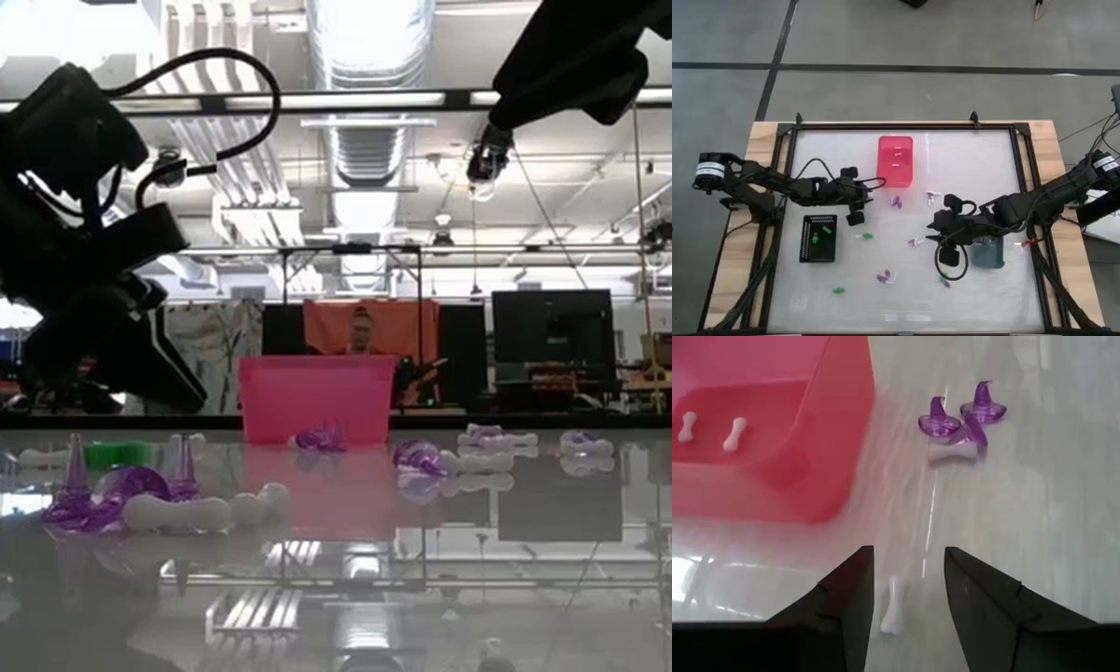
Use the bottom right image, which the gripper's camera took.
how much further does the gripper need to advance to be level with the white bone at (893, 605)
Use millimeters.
about 14 millimeters
